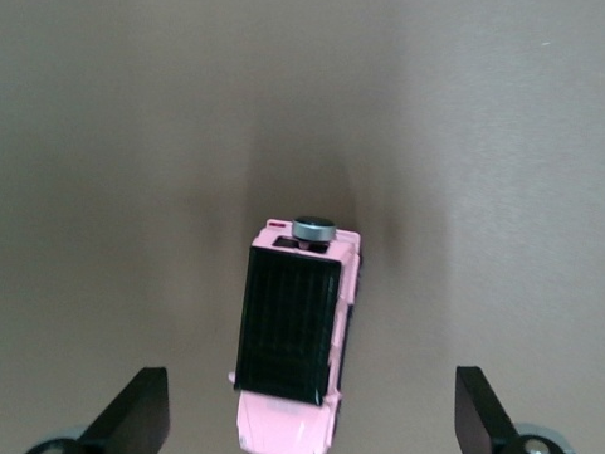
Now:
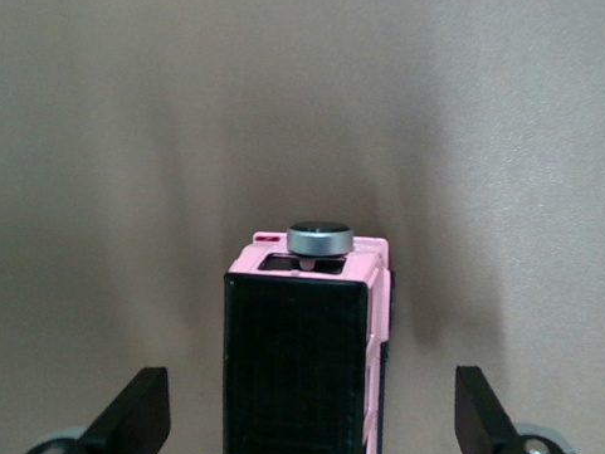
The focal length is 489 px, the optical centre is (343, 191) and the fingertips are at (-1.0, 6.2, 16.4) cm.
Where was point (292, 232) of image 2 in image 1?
[295, 222]
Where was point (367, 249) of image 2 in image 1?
[345, 239]
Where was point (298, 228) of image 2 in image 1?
[299, 220]
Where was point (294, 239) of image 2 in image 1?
[297, 228]
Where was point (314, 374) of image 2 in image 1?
[302, 317]
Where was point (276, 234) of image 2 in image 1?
[283, 222]
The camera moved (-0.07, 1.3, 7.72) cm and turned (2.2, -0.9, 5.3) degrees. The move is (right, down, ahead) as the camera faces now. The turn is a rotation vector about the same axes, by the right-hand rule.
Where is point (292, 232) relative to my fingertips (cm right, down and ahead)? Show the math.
Same point in image 1: (295, 222)
Lens distortion: small
Corrected for the turn = (295, 222) rotated by (-2.2, 0.9, -5.3) degrees = (307, 245)
Parallax in x = 307 - 292 = 15 px
Pixels from centre = 307 - 343 = -36 px
Depth = (focal length × move right - pixels from centre × move ahead) / parallax = (489 × (-0.07) - (-36) × 7.72) / 15 = (-34.23 - (-277.92)) / 15 = 243.69 / 15 = 16.2 cm
Right of the camera = (x - centre x) × depth / focal length = (292 - 343) × 16.2 / 489 = -1.7 cm
Down from the camera = (y - centre y) × depth / focal length = (232 - 191) × 16.2 / 489 = 1.4 cm
Offset = (right, down, depth) - fingertips = (-1.7, 1.4, 16.2) - (-1.0, 6.2, 16.4) = (-0.7, -4.8, -0.2) cm
Between the fingers? no
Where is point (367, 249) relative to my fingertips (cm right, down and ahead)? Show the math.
Same point in image 1: (345, 239)
Lens distortion: small
Corrected for the turn = (345, 239) rotated by (-2.2, 0.9, -5.3) degrees = (358, 257)
Parallax in x = 358 - 367 = -9 px, too small to triangulate
Estimated depth ≈ 16.8 cm
Right of the camera = (x - centre x) × depth / focal length = (367 - 343) × 16.8 / 489 = 0.8 cm
Down from the camera = (y - centre y) × depth / focal length = (249 - 191) × 16.8 / 489 = 2.0 cm
Offset = (right, down, depth) - fingertips = (0.8, 2.0, 16.8) - (-1.0, 6.2, 16.4) = (1.8, -4.2, 0.4) cm
Between the fingers? no
